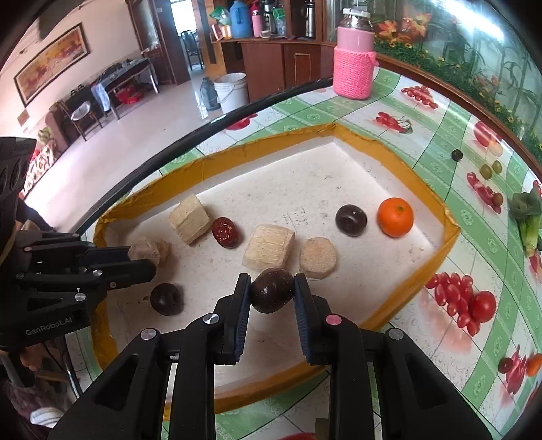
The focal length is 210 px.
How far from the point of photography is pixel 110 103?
2180 mm

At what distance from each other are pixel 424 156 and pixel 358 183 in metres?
0.14

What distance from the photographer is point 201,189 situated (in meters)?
0.21

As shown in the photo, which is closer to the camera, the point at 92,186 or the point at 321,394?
the point at 321,394

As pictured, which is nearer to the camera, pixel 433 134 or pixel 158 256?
pixel 158 256

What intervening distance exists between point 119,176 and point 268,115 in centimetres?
180.5

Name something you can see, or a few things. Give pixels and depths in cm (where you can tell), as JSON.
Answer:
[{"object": "dark round fruit", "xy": [271, 291], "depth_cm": 10.9}, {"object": "leafy green vegetable", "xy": [528, 220]}, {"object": "red date", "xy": [225, 232], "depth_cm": 16.7}, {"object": "white foam tray", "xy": [451, 217]}, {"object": "beige sugarcane chunk", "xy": [149, 250], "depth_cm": 14.3}, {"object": "knitted sleeve", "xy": [354, 64], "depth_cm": 25.7}]

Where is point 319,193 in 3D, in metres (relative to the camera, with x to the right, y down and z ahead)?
(0.050, -0.032, 0.200)

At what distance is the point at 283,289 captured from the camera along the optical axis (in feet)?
0.36

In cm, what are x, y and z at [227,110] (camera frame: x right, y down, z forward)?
(-37.4, -103.8, 164.9)

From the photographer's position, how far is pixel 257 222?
7.39 inches

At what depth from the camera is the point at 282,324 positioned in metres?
0.14

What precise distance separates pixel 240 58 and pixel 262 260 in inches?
83.85

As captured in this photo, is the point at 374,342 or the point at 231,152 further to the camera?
the point at 231,152

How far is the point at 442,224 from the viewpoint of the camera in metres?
0.14

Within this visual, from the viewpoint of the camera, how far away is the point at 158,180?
17.5cm

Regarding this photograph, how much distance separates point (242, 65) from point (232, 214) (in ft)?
6.82

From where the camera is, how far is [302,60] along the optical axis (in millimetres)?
1010
